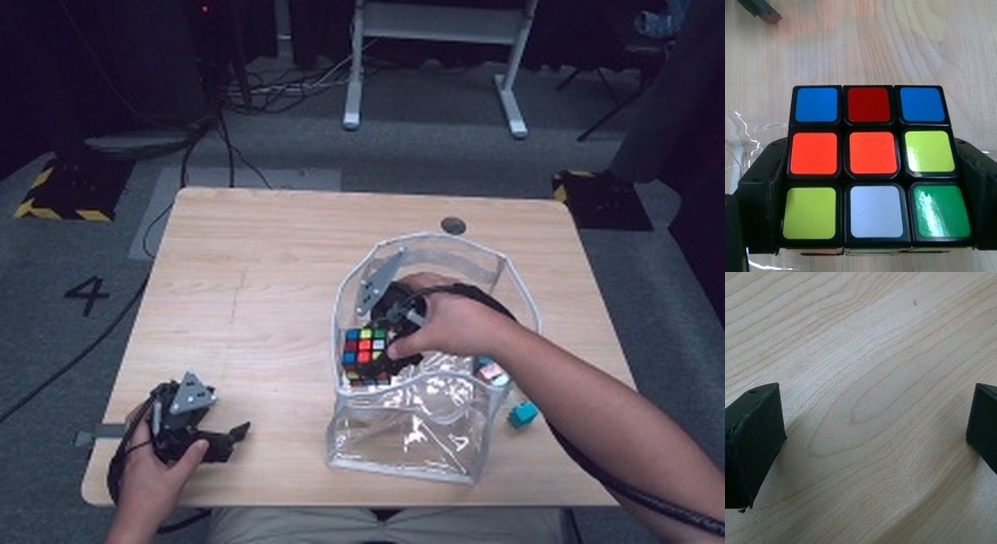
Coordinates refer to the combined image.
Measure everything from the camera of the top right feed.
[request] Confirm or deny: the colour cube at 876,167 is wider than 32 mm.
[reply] Yes.
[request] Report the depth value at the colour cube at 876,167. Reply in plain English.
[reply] The colour cube at 876,167 has a depth from the camera of 81 mm.
